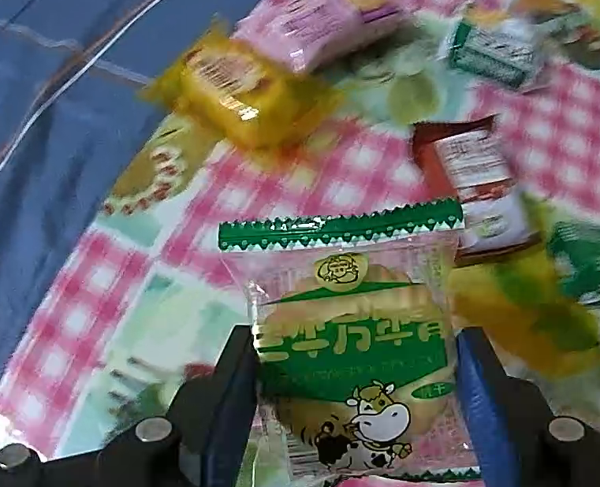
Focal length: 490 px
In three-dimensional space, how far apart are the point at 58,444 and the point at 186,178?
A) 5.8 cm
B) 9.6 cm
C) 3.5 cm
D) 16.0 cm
D
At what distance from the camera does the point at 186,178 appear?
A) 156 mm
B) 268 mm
B
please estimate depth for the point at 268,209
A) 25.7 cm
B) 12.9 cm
A
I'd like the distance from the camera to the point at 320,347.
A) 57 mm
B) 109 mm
B
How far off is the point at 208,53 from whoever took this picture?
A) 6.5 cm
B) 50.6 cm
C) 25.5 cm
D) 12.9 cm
C
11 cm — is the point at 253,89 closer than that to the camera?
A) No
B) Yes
A
